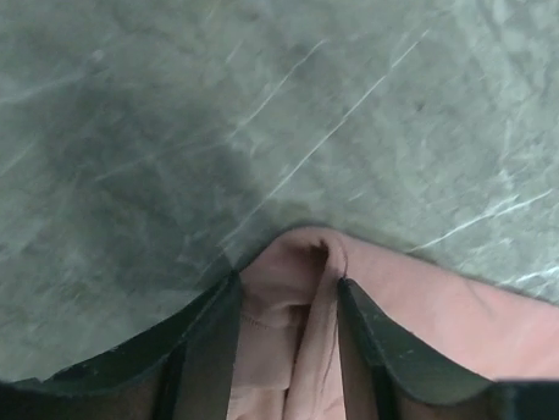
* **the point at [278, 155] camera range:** 5.5 inches
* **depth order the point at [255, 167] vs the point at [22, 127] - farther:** The point at [255, 167]
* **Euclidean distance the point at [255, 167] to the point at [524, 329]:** 7.4 inches
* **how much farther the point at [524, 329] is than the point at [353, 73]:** 4.1 inches
